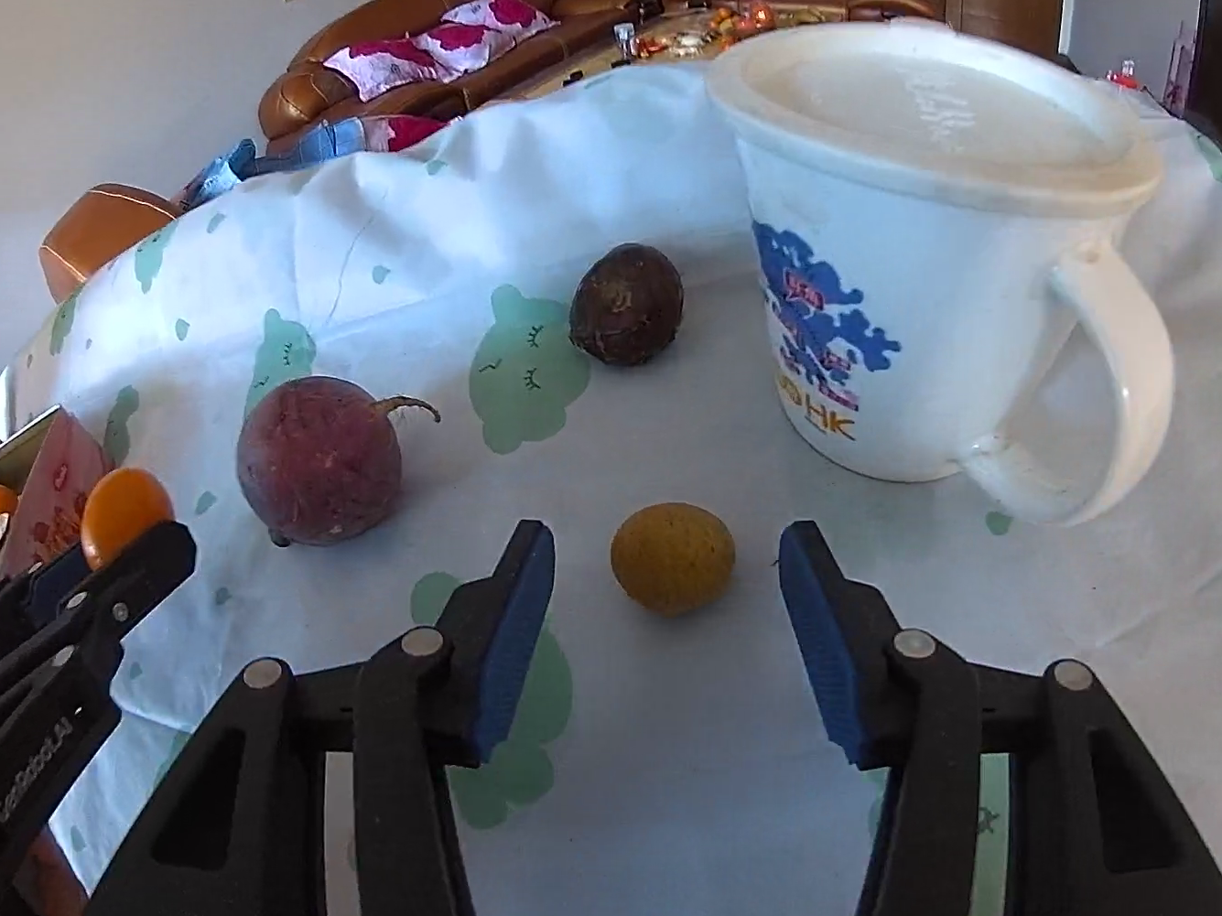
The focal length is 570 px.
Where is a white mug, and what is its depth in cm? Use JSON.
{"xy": [943, 194], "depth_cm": 7.2}
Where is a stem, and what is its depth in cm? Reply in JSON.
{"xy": [383, 408], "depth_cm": 14.5}
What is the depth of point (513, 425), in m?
0.17
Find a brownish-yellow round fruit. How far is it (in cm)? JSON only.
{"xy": [674, 557], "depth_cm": 11.3}
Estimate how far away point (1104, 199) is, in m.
0.07
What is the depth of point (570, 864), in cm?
8.7
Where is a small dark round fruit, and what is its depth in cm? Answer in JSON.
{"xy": [628, 297], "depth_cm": 17.1}
